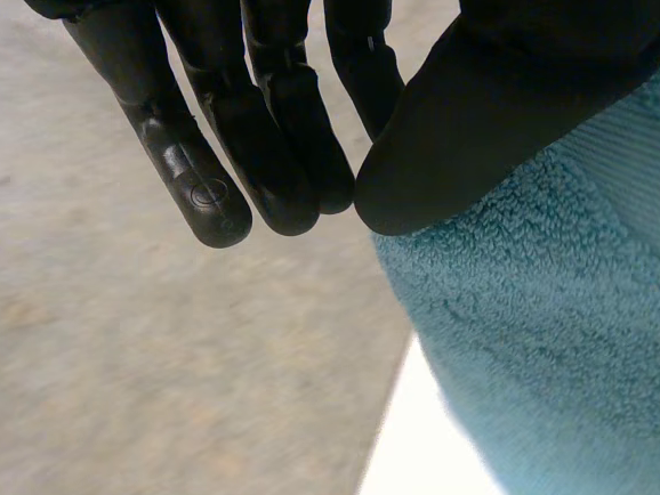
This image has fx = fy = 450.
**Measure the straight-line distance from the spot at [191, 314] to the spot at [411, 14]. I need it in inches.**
20.1 in

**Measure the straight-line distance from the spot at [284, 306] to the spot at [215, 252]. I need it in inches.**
4.0 in

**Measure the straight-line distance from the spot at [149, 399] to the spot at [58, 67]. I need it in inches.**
15.4 in

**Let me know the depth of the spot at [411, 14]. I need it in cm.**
63.4 cm

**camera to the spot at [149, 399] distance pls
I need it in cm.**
47.4 cm

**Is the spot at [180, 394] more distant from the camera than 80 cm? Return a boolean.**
false

